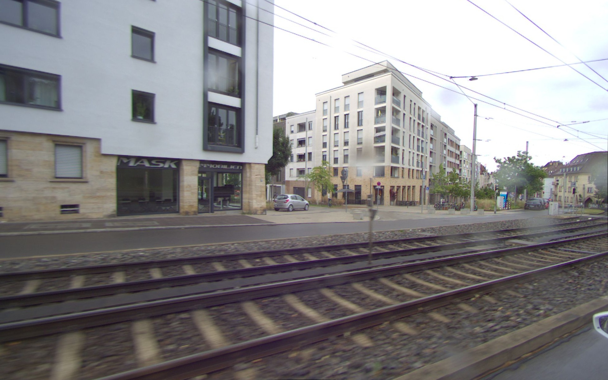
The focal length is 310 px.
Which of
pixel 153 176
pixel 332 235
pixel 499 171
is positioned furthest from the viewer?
pixel 499 171

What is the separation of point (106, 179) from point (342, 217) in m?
12.9

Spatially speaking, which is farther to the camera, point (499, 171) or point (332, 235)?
point (499, 171)

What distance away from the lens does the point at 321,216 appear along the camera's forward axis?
63.4 ft

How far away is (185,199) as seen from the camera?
18.1m

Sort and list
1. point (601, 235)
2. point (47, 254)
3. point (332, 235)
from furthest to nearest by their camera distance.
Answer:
1. point (601, 235)
2. point (332, 235)
3. point (47, 254)

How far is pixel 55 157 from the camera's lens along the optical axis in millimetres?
14181

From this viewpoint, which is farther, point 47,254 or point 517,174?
point 517,174

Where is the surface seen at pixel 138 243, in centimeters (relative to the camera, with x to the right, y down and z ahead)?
(-485, 144, 904)

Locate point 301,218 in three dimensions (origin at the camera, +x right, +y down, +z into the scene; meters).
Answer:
(-0.27, 1.42, 17.54)

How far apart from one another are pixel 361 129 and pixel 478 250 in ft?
145

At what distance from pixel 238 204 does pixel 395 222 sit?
10809 millimetres

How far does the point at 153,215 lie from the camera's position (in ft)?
52.8

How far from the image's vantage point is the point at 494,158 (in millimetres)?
50578

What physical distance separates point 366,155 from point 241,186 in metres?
32.2

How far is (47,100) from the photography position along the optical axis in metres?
14.0

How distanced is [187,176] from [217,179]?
6555 mm

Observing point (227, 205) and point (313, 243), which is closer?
point (313, 243)

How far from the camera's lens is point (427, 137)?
66587 millimetres

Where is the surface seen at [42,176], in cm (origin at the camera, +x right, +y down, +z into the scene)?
(-1156, -66, 1367)

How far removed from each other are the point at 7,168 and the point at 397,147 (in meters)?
46.8

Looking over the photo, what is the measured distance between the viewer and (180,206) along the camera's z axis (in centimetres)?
1802

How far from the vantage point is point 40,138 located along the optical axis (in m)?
13.5
